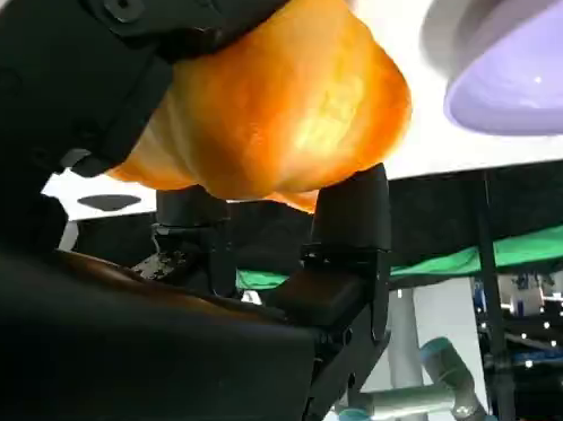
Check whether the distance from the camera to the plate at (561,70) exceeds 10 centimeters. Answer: Yep
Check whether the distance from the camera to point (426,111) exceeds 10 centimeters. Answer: Yep
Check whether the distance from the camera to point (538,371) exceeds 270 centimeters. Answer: Yep
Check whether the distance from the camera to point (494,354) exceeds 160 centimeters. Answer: Nope
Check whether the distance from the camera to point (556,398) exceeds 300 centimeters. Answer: Yep
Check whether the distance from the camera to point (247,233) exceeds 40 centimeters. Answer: Yep
